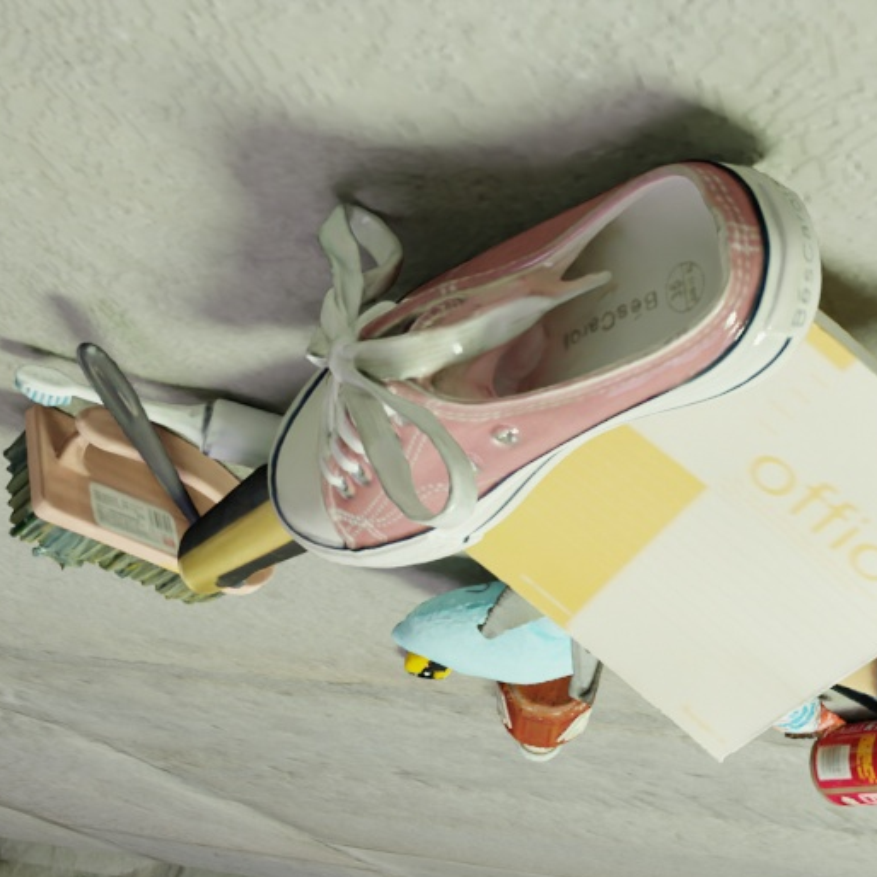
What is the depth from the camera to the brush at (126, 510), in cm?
74.6
